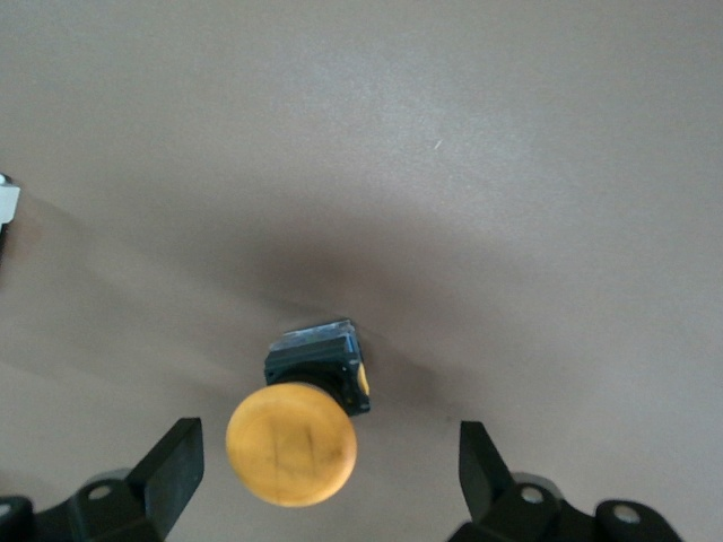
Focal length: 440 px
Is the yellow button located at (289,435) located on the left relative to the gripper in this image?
Yes

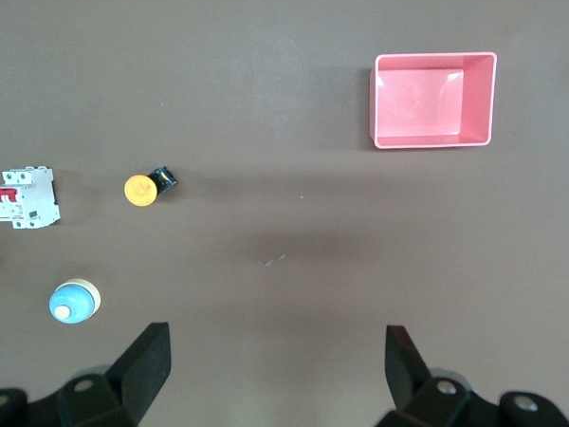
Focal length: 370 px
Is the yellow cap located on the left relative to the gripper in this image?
Yes

